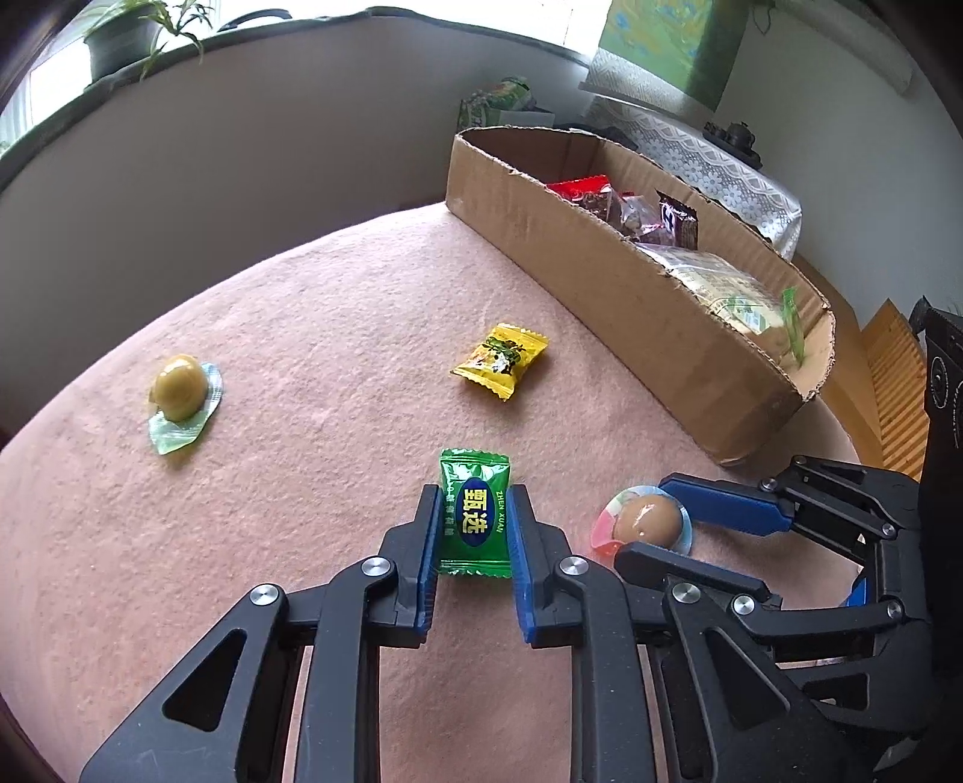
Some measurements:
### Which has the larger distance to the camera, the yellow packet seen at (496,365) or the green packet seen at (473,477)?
the yellow packet

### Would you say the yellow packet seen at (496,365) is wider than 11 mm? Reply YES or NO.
YES

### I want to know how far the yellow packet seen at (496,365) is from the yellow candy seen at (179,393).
about 138 mm

